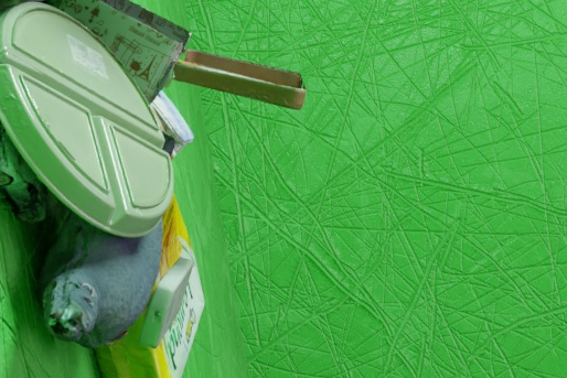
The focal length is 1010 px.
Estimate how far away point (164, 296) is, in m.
0.947
